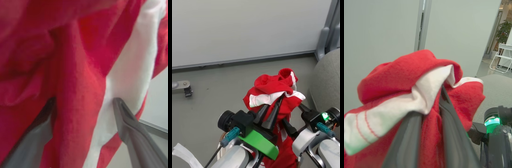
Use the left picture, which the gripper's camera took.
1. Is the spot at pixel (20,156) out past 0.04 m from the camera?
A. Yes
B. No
A.
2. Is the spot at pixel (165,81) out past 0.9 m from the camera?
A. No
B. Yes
A.
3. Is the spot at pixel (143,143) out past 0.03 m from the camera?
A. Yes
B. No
A.
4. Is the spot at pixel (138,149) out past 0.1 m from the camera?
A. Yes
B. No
B.
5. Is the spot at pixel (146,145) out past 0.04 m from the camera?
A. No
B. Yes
B.
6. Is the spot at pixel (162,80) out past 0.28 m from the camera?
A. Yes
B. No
A.
